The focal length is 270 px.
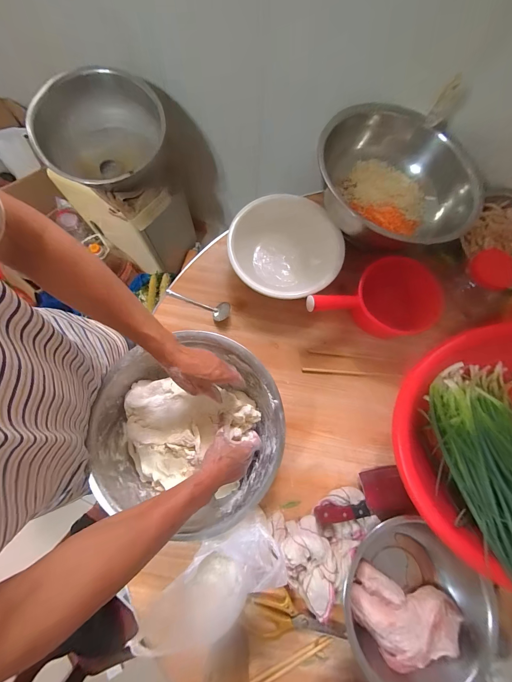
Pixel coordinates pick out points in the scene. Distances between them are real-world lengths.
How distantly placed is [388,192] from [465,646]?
0.951 meters

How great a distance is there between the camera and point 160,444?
1.648ft

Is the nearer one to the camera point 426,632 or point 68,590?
point 68,590

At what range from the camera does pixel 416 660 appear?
1.549 ft

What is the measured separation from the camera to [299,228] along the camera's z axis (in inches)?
25.00

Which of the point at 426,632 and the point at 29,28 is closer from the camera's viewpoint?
the point at 426,632

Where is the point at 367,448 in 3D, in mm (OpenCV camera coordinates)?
(254, 245, 615)

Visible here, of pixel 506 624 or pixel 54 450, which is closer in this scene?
pixel 54 450

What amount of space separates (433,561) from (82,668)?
955 millimetres

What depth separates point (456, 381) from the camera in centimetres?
57.5

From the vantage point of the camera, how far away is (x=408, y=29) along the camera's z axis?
0.492 m

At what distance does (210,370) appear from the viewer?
464mm

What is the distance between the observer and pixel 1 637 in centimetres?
23.5

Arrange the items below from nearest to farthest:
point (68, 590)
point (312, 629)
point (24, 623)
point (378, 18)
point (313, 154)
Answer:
1. point (24, 623)
2. point (68, 590)
3. point (378, 18)
4. point (312, 629)
5. point (313, 154)

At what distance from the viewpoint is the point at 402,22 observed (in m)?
0.475

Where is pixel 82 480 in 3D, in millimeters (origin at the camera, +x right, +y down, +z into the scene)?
(-308, 247, 474)

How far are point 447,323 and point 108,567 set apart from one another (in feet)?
2.666

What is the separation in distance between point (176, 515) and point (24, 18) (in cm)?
97.6

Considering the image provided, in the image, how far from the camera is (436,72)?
1.909 ft

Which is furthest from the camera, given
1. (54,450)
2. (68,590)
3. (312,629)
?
(312,629)

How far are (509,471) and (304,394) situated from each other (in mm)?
395

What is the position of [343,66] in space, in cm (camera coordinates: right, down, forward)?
(16.8, -52.6, 51.7)

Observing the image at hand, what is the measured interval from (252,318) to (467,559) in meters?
0.590
